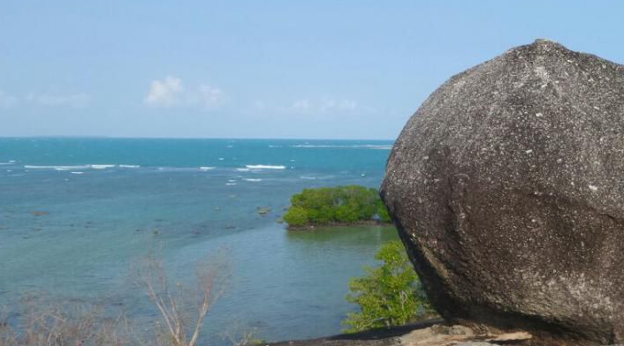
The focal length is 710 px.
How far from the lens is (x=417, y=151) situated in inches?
381

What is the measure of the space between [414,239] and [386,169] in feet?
4.62

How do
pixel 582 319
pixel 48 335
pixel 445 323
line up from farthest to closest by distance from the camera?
pixel 48 335, pixel 445 323, pixel 582 319

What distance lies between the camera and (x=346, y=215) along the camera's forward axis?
59038mm

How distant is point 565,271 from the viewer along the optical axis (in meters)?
8.60

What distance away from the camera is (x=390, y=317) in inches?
918

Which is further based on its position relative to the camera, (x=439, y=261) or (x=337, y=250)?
(x=337, y=250)

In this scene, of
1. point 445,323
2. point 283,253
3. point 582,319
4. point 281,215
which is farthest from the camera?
point 281,215

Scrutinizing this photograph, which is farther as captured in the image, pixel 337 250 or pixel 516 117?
pixel 337 250

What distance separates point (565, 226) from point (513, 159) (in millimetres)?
1034

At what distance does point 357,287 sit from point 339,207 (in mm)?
35320

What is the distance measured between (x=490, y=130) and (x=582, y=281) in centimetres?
221

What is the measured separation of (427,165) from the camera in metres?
9.33

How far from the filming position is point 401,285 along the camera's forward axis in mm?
23215

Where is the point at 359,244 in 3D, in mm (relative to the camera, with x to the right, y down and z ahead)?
(3262, 4897, 48189)

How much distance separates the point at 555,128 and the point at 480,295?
240 centimetres

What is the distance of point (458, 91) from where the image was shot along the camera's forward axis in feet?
32.7

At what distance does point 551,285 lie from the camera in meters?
8.68

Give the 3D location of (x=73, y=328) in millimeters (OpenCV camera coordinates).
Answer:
(-6358, 4193, 19870)

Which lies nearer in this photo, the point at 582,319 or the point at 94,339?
the point at 582,319

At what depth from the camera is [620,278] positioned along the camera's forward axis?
8577mm

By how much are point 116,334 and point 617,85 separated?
16703 millimetres

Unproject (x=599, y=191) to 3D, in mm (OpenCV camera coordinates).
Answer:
(3474, 221, 8275)
